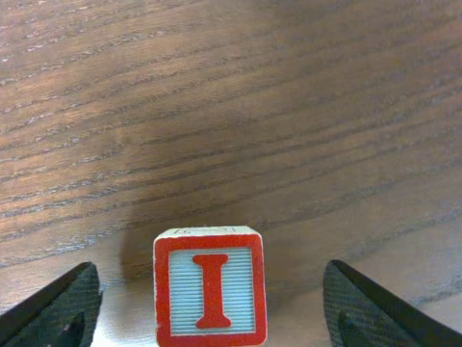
How far left/right, up/down and in/out from the fingertips is the block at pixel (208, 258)?
=> 0.001 metres to the right; 0.016 metres up; 0.007 metres back
